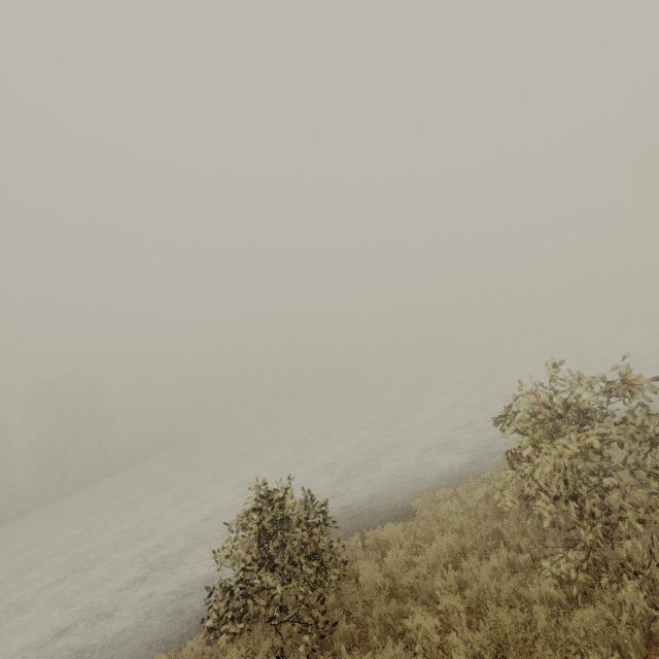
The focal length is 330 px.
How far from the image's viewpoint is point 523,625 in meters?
4.17

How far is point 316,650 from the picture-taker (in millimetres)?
5199

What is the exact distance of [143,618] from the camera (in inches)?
322

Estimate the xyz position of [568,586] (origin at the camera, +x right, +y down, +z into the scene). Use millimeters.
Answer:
(3346, 3591, 4605)

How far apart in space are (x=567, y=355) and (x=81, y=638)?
80.9 ft

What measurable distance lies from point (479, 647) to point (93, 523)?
77.7ft

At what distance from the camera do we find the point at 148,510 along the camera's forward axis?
1858 centimetres

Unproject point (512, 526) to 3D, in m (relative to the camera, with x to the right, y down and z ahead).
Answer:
(3.36, 3.63, 6.06)

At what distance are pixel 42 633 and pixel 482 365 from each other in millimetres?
28508

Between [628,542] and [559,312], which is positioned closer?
[628,542]

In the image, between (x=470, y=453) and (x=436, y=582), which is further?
(x=470, y=453)

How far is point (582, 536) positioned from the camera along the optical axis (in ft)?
16.7

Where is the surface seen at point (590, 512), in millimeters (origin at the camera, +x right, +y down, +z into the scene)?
(3373, 2362, 4258)

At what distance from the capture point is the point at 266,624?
18.9 ft

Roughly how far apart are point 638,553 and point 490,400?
42.9 feet

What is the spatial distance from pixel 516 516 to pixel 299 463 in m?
12.8

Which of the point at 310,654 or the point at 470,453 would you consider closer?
the point at 310,654

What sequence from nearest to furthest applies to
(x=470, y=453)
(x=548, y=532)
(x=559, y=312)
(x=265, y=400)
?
(x=548, y=532) → (x=470, y=453) → (x=559, y=312) → (x=265, y=400)

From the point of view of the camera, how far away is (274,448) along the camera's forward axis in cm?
2341

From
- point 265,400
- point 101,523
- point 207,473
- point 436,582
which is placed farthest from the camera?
point 265,400

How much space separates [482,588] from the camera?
4906 mm
